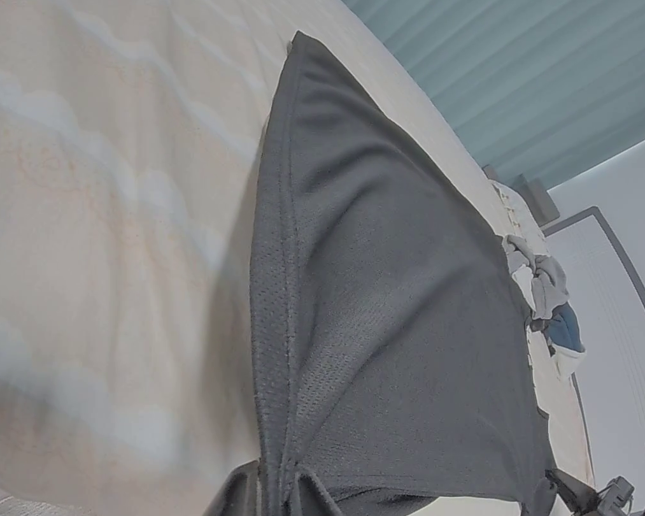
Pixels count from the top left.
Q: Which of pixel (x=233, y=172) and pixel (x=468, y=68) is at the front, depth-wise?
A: I'd say pixel (x=233, y=172).
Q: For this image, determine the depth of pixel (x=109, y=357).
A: It's 8.2 cm away.
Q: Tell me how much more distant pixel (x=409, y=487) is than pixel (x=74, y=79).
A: Close to 4.7 cm.
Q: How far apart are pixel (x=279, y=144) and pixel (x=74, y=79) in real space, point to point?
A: My estimate is 11.5 cm.
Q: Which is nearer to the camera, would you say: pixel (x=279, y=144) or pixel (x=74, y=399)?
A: Pixel (x=74, y=399), by the look of it.
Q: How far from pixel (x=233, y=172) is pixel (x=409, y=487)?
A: About 19.3 cm apart.
